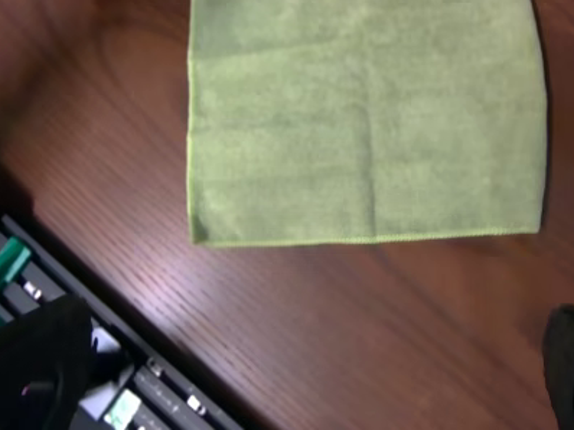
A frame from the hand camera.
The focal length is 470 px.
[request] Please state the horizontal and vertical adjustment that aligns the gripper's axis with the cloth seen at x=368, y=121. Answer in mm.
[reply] 41 right, 51 down
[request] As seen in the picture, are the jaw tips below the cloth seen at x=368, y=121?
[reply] yes
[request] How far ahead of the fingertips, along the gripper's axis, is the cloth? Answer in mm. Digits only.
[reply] 286
